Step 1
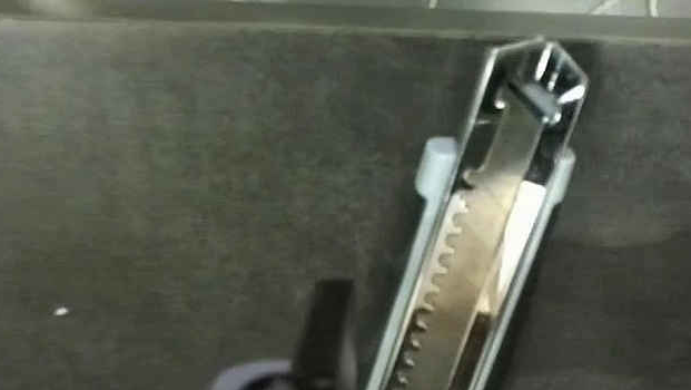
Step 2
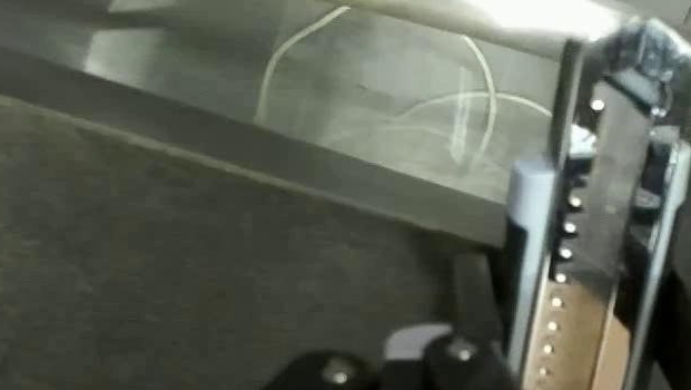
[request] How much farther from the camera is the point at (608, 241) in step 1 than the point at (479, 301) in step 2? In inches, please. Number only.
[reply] 1.8
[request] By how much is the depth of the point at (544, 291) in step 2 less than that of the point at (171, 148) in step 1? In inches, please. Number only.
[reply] 1.4
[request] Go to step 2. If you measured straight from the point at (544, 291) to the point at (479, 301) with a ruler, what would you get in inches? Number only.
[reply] 0.8
